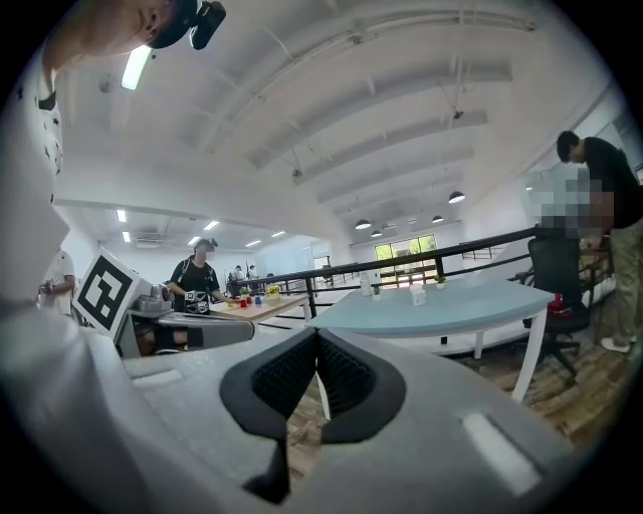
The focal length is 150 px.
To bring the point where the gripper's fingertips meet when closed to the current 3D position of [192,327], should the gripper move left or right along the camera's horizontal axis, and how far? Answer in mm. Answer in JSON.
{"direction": "left", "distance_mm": 107}

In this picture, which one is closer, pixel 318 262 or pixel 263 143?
pixel 263 143

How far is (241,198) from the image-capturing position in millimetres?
3150

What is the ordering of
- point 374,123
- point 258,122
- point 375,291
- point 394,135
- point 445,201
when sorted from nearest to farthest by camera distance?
point 375,291
point 258,122
point 374,123
point 394,135
point 445,201

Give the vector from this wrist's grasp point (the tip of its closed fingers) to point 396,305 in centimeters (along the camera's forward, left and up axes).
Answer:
(69.3, -45.5, -24.8)

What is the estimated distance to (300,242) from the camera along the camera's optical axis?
6.183 metres

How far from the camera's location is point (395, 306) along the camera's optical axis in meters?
0.785

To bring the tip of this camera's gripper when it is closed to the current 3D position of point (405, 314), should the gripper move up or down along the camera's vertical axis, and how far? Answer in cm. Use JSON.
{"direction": "down", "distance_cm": 24.0}

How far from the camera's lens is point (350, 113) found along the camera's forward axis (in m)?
2.079

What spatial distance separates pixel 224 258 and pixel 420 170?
7814 millimetres

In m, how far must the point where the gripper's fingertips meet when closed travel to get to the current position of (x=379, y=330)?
0.602

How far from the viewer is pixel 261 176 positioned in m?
3.591

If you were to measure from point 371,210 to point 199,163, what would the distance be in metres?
6.310

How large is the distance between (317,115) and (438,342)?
382.7 centimetres

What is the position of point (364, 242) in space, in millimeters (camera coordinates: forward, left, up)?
(6704, -2046, 514)

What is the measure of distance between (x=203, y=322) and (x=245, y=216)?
3.620 m

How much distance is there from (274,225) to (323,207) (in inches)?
102.60

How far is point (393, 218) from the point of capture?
6.285 m

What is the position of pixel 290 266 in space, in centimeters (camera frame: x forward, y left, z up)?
(603.6, 113.2, -51.5)

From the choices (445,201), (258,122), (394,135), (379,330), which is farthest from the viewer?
(445,201)

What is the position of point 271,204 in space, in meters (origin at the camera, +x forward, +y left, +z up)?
(3.874, 1.266, 1.330)

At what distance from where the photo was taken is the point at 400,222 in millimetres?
6204

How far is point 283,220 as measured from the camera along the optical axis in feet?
13.821

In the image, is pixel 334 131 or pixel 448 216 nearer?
pixel 334 131

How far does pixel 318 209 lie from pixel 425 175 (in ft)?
13.279

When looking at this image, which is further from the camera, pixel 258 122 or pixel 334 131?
pixel 334 131

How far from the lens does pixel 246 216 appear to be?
3253 mm
